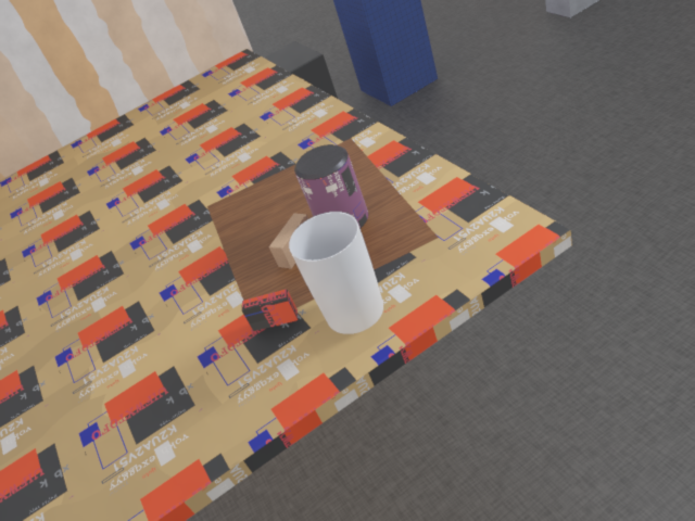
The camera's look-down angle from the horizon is 40 deg.
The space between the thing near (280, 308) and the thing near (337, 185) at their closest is 13.0 cm.
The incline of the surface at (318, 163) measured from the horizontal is 0 deg.
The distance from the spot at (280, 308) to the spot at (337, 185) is 17.7 cm.
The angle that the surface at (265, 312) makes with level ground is 90 deg.
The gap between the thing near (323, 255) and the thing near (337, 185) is 10.1 cm.
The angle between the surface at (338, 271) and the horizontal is 89 deg.
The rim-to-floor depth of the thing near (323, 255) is 12.0 cm.
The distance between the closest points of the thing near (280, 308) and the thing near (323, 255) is 3.6 cm.
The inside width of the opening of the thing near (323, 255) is 7.7 cm.
